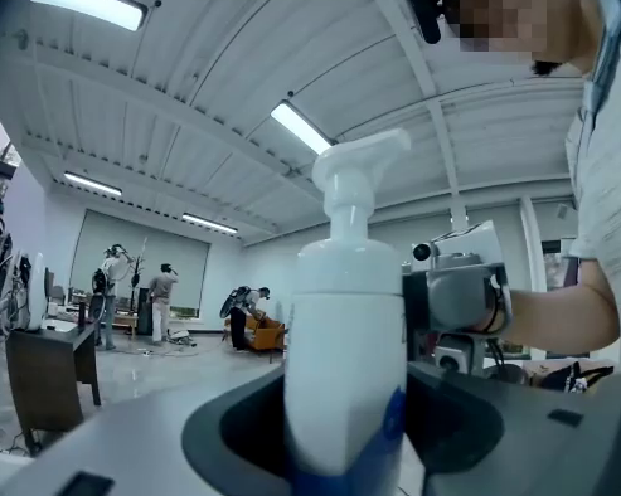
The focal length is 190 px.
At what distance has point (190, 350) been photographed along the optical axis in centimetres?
304.7

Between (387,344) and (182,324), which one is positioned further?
(182,324)

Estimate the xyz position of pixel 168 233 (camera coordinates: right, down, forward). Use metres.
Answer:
(-3.694, -0.451, 4.529)

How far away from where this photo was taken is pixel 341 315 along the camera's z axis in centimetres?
5.9

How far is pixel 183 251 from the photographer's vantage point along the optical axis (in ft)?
15.587

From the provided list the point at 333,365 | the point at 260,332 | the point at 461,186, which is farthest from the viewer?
the point at 260,332

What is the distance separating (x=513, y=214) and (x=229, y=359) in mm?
4995

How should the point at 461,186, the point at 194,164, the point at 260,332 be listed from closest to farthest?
1. the point at 461,186
2. the point at 194,164
3. the point at 260,332

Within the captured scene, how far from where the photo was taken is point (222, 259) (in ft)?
17.388

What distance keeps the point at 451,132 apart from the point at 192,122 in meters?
2.667

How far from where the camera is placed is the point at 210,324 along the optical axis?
476.7 centimetres

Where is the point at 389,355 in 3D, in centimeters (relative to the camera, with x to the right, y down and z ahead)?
(2.7, 3.7, 5.5)

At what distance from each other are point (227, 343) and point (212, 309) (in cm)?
126.0

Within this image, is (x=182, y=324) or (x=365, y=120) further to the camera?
(x=182, y=324)

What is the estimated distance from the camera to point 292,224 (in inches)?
171.00

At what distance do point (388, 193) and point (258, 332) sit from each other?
11.103ft

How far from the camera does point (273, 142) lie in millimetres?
2211

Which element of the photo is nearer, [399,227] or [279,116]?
[279,116]

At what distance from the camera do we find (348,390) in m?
0.052

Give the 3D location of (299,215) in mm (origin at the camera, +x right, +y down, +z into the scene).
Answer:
(-247, -688, 4114)

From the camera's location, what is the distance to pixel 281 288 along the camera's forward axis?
4247 millimetres

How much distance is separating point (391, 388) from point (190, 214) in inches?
168.22

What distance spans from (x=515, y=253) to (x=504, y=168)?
115.6 centimetres
